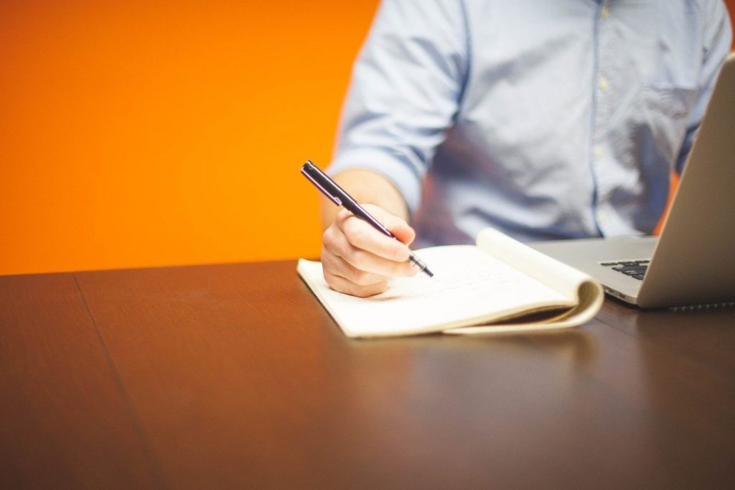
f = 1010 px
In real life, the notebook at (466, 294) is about 21cm long.
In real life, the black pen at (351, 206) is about 13cm long.
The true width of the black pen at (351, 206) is 1cm.
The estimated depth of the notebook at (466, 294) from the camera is 77cm.
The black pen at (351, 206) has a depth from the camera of 79cm.
